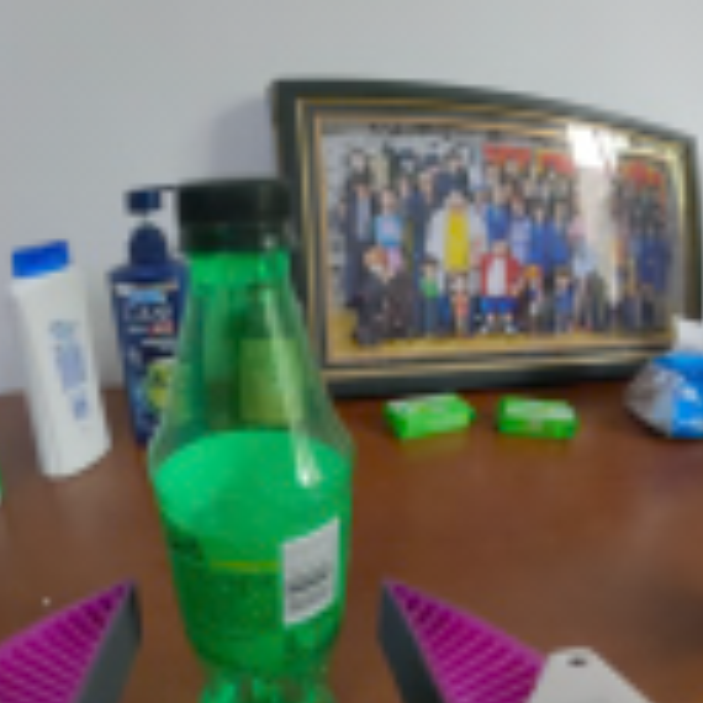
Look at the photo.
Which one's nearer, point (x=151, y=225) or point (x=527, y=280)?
point (x=151, y=225)

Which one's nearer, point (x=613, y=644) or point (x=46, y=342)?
point (x=613, y=644)

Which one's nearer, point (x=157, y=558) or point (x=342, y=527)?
point (x=342, y=527)

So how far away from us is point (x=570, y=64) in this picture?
24.6 inches

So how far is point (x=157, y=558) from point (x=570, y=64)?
30.0 inches

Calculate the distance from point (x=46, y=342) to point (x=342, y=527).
13.7 inches

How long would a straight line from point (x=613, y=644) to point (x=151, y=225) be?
18.9 inches

